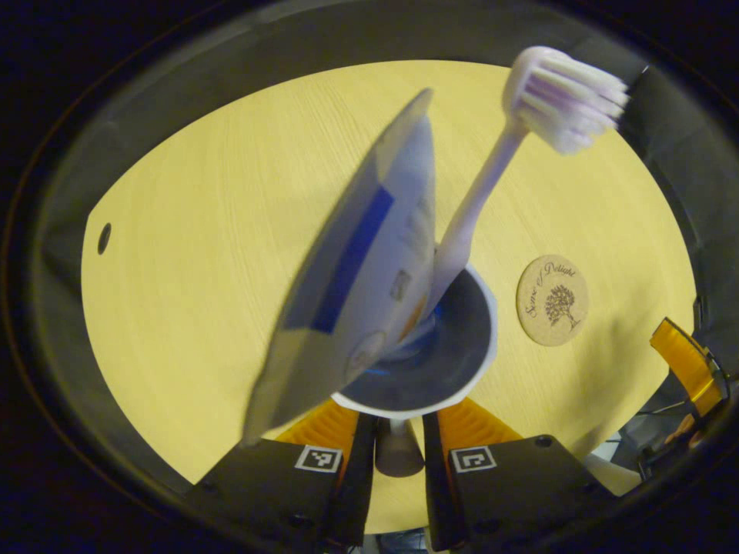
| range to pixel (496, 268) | 7.2 in |
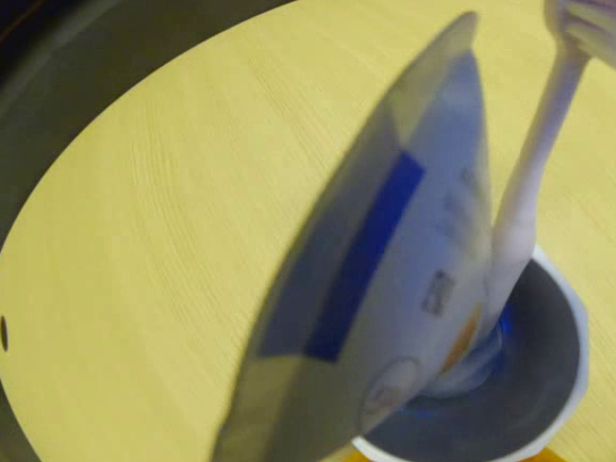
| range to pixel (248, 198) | 11.2 in |
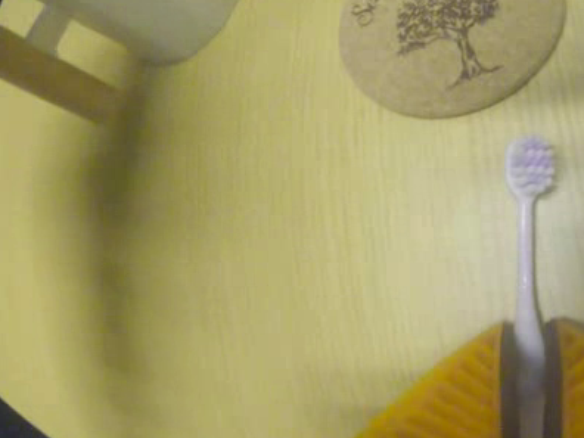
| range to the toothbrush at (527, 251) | 5.6 in |
